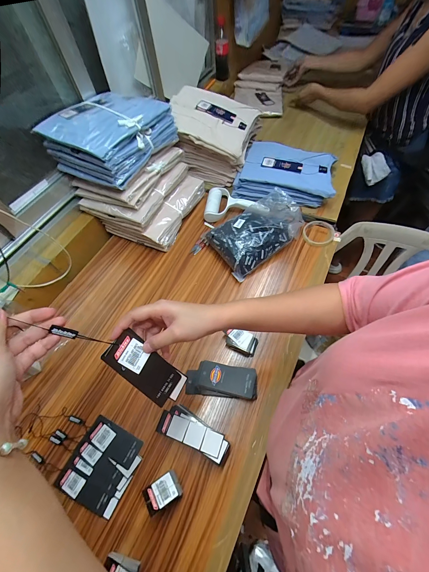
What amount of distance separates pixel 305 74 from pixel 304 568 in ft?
5.049

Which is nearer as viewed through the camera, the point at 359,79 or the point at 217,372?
the point at 217,372

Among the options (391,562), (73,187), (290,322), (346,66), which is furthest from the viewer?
(346,66)

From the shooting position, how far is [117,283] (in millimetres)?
684

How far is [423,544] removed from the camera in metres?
0.141

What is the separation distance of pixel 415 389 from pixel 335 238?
0.569 meters

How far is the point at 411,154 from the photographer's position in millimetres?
981

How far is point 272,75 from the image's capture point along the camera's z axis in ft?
3.568

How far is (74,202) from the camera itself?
0.686 m

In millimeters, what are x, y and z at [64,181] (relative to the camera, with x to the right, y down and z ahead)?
(-419, -290, 678)

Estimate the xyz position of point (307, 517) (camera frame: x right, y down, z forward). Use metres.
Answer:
(0.075, 0.184, 0.194)

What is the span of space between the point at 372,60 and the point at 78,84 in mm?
1176

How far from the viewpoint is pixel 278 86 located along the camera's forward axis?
1117 mm

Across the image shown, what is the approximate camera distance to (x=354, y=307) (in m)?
0.338

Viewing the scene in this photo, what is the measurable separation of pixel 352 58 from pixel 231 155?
31.23 inches

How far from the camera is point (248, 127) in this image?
754 mm

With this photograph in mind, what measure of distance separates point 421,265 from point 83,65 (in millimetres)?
830

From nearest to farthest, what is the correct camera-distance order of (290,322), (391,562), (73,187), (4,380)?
(391,562) → (4,380) → (290,322) → (73,187)

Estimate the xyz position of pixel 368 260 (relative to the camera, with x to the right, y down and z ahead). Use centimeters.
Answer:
(56.8, -9.5, 90.0)

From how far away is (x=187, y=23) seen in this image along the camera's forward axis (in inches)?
31.88

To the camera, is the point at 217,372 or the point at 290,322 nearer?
the point at 290,322

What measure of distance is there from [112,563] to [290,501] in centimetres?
33.6

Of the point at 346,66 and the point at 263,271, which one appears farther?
the point at 346,66
